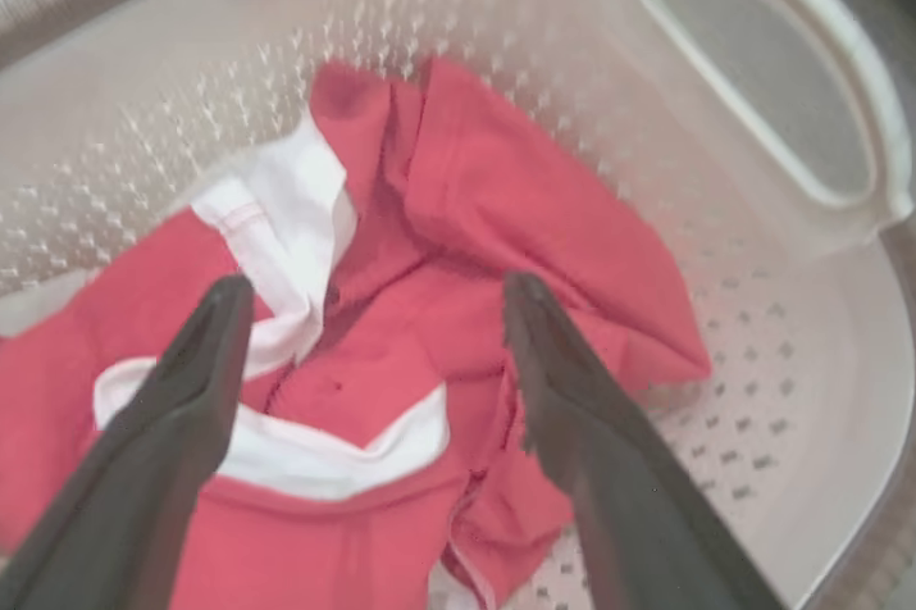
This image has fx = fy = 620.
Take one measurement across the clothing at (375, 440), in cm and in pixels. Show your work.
Actual size: about 18.9 cm
Edges: (145, 236), (530, 577)
Size in pixels = sqrt((530 - 145)^2 + (577 - 236)^2) = 514 px
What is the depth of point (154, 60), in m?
0.192
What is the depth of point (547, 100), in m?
0.247
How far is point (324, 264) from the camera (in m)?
0.229
